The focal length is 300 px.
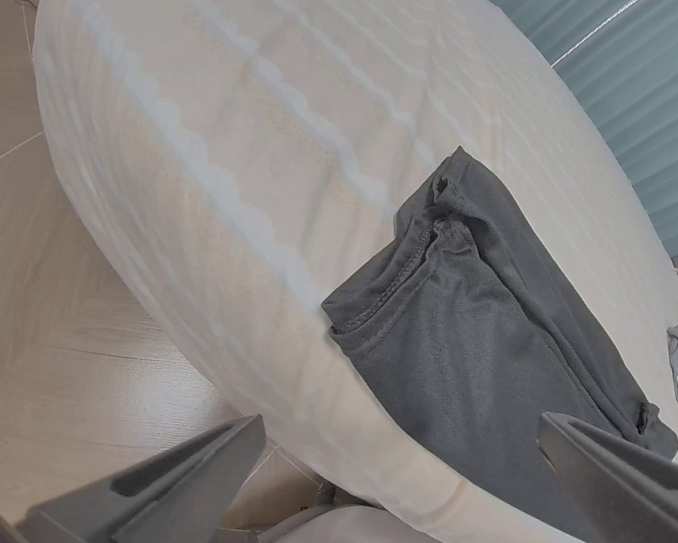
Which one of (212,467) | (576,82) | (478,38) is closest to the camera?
(212,467)

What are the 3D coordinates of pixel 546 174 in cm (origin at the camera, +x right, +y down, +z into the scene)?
(27.9, -13.7, 33.7)

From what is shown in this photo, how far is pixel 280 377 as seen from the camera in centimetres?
16.4

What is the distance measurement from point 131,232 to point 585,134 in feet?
3.210

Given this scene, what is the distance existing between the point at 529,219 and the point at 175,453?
0.329 meters

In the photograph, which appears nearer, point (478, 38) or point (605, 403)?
point (605, 403)

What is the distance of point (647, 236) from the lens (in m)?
0.638

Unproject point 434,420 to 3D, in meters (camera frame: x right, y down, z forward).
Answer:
(0.050, 0.083, 0.148)

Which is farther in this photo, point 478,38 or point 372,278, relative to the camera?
point 478,38

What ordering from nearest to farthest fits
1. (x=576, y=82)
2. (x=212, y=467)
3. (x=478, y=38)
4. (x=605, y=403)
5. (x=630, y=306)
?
(x=212, y=467), (x=605, y=403), (x=630, y=306), (x=478, y=38), (x=576, y=82)

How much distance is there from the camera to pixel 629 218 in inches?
21.70

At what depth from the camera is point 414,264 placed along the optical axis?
168 millimetres

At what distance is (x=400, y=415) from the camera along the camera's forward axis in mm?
146

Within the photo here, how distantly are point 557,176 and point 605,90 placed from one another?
131.1cm

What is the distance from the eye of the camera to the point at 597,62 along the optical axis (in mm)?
890

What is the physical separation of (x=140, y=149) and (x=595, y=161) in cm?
86.1

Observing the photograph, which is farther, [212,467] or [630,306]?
[630,306]

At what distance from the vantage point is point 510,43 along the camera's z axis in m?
0.574

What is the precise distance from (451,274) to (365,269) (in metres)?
0.057

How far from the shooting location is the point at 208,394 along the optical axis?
45.1 centimetres

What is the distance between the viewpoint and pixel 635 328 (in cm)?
33.9

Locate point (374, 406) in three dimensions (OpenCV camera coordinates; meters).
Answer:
(0.018, 0.073, 0.153)

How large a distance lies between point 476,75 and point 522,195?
20.5 cm
